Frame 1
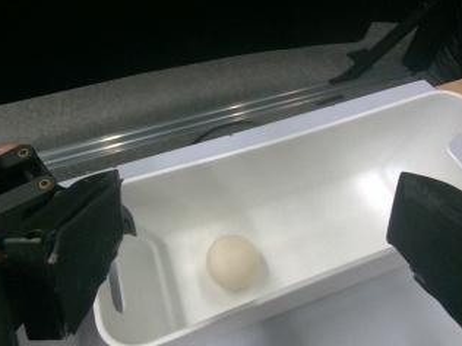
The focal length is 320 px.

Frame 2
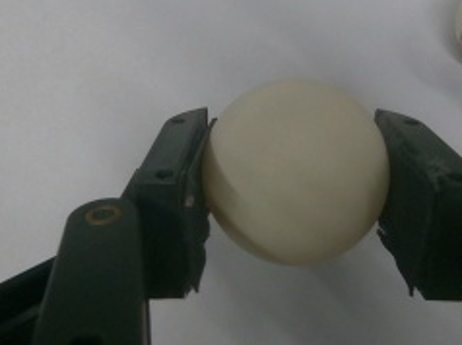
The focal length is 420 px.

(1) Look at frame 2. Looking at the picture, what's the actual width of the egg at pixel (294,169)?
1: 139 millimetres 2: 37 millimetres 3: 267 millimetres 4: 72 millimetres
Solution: 2
